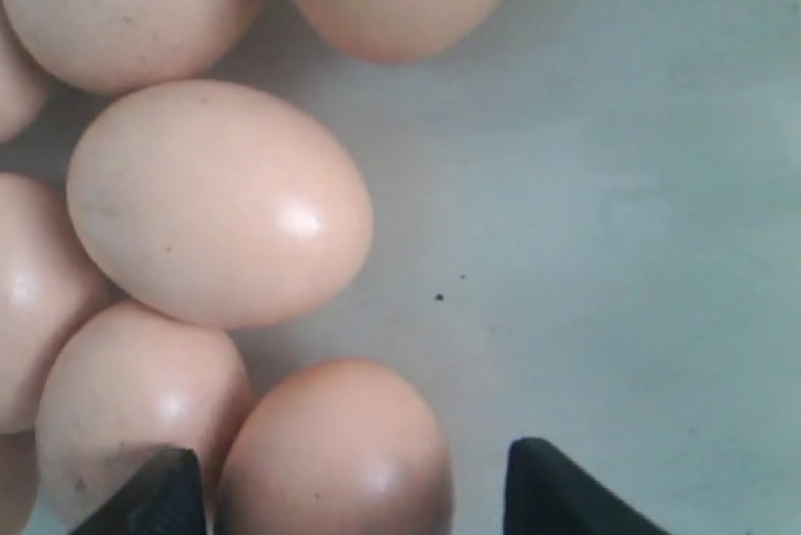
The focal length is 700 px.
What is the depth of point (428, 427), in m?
0.12
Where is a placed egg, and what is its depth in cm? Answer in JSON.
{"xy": [334, 510], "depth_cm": 10.4}
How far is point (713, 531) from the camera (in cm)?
12.9
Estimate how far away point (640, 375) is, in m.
0.13
